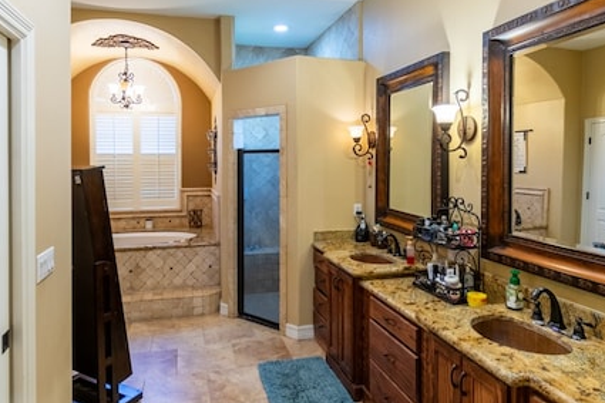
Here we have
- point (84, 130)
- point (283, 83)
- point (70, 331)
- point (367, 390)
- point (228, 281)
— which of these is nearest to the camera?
point (70, 331)

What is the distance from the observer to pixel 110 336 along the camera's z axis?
8.29 feet

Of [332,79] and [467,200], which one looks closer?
[467,200]

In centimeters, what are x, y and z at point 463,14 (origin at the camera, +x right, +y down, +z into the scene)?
(101, -119, 240)

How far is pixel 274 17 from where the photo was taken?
4.14 m

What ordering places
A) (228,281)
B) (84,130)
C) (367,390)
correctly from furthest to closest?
(84,130), (228,281), (367,390)

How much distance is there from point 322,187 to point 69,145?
2207 millimetres

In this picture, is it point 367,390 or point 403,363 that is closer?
point 403,363

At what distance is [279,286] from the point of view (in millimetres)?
3862

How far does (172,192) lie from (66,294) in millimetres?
3676

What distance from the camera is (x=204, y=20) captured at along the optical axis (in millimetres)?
4062

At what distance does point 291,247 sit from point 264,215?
1.77 feet

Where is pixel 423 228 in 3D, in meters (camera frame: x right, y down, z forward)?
(0.76, 0.16, 2.50)

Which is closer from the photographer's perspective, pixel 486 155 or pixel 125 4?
pixel 486 155

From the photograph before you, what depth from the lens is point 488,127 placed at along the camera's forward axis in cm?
219

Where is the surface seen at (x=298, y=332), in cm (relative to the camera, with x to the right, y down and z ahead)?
(-6, 123, 372)

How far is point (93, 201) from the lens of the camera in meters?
2.40

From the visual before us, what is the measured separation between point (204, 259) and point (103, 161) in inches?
91.5

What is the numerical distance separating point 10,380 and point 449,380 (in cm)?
187

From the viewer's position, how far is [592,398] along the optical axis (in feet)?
4.33

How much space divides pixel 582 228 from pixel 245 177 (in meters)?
2.94

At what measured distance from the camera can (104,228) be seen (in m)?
2.47

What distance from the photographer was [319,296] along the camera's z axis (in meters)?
3.45
